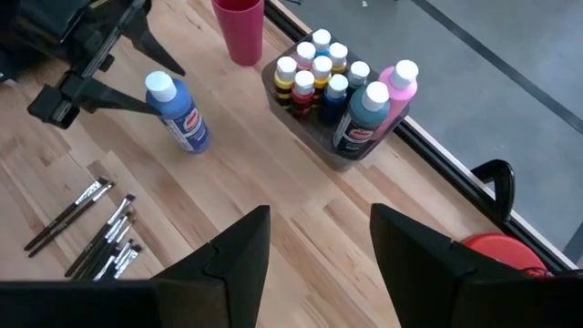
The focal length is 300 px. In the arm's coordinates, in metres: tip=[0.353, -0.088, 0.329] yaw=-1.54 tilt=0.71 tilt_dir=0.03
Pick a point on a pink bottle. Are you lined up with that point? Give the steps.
Pink bottle: pixel (397, 76)
Going straight down, the gripper lands at: (305, 260)
Error right in the image ≈ 0.108 m
Error up in the image ≈ 0.201 m
Image right, in the arm's axes = (cos(yaw), sin(yaw)) = (cos(-1.54), sin(-1.54)) = (0.031, -1.000)
Image up, in the arm's axes = (-sin(yaw), cos(yaw)) = (1.000, 0.031)
Move = error right × image right + error up × image up = 0.108 × (0.031, -1.000) + 0.201 × (1.000, 0.031) = (0.204, -0.102) m
New position = tip + move = (0.353, -0.088) + (0.204, -0.102) = (0.557, -0.190) m
Length of the move = √(0.204² + (-0.102)²) = 0.228 m
Lined up (within 0.02 m)? 0.228 ≥ 0.02, so no
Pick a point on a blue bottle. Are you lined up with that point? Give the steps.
Blue bottle: pixel (168, 97)
Going straight down, the gripper lands at: (305, 260)
Error right in the image ≈ -0.157 m
Error up in the image ≈ 0.168 m
Image right, in the arm's axes = (cos(yaw), sin(yaw)) = (cos(-1.54), sin(-1.54)) = (0.031, -1.000)
Image up, in the arm's axes = (-sin(yaw), cos(yaw)) = (1.000, 0.031)
Move = error right × image right + error up × image up = -0.157 × (0.031, -1.000) + 0.168 × (1.000, 0.031) = (0.163, 0.162) m
New position = tip + move = (0.353, -0.088) + (0.163, 0.162) = (0.516, 0.074) m
Length of the move = √(0.163² + 0.162²) = 0.230 m
Lined up (within 0.02 m)? 0.230 ≥ 0.02, so no
